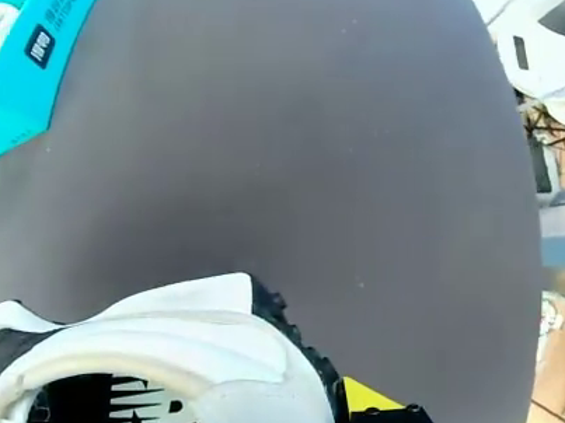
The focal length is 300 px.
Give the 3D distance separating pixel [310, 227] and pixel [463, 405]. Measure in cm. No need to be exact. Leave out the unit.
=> 28
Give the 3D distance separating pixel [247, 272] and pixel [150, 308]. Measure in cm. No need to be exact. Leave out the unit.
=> 17
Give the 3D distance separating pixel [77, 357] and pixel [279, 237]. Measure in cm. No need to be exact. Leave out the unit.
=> 22
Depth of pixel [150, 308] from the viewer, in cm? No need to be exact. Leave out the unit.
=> 11
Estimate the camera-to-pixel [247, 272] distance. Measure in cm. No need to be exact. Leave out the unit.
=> 27
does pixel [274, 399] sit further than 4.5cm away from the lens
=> Yes
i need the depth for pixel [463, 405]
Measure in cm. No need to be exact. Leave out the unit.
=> 25
